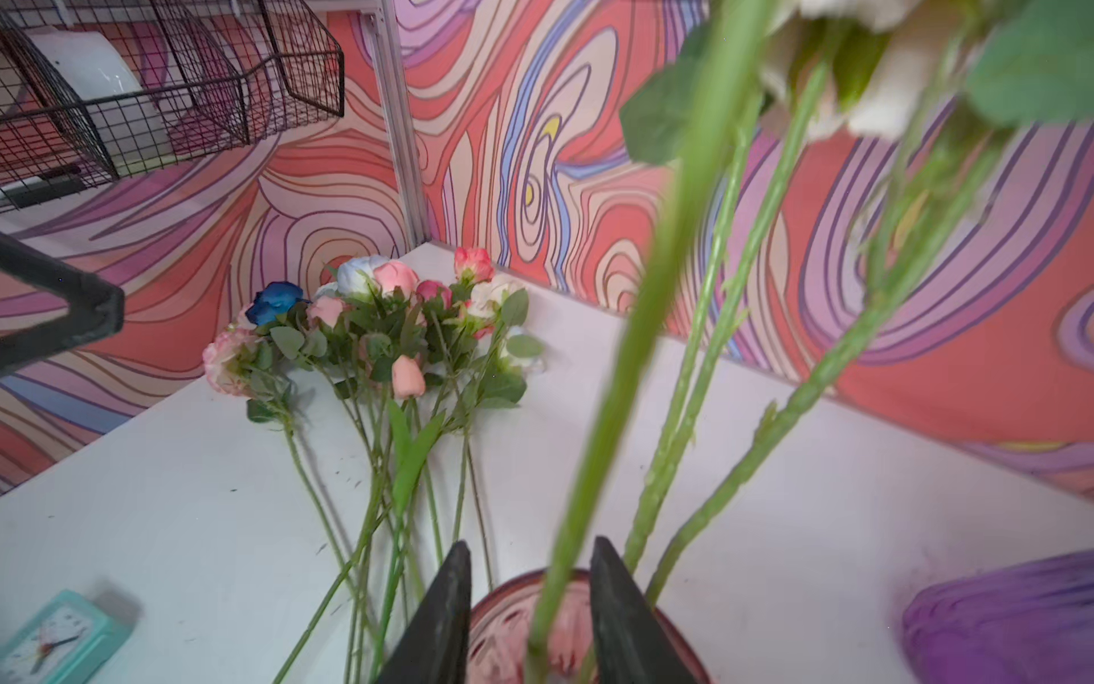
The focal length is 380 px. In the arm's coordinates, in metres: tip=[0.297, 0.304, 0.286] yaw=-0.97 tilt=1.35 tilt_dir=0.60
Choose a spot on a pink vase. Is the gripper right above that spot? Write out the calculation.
Pink vase: pixel (503, 611)
Going straight down, the gripper lands at: (523, 645)
Offset right in the image ≈ -0.007 m
Offset up in the image ≈ 0.009 m
Image right, in the arm's axes = (cos(yaw), sin(yaw)) = (cos(-0.97), sin(-0.97)) = (0.565, -0.825)
Image up, in the arm's axes = (-sin(yaw), cos(yaw)) = (0.825, 0.565)
Move = offset right × image right + offset up × image up = -0.007 × (0.565, -0.825) + 0.009 × (0.825, 0.565) = (0.003, 0.011) m
Target = tip + move = (0.297, 0.304) + (0.003, 0.011) = (0.300, 0.315) m
Length of the move = √(0.003² + 0.011²) = 0.011 m
Lined up (within 0.02 m)? 0.011 < 0.02, so yes
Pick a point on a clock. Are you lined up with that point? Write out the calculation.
Clock: pixel (77, 649)
Going straight down, the gripper lands at: (523, 645)
Offset right in the image ≈ -0.337 m
Offset up in the image ≈ 0.046 m
Image right, in the arm's axes = (cos(yaw), sin(yaw)) = (cos(-0.97), sin(-0.97)) = (0.565, -0.825)
Image up, in the arm's axes = (-sin(yaw), cos(yaw)) = (0.825, 0.565)
Move = offset right × image right + offset up × image up = -0.337 × (0.565, -0.825) + 0.046 × (0.825, 0.565) = (-0.152, 0.304) m
Target = tip + move = (0.297, 0.304) + (-0.152, 0.304) = (0.145, 0.608) m
Length of the move = √((-0.152)² + 0.304²) = 0.340 m
Lined up (within 0.02 m)? 0.340 ≥ 0.02, so no
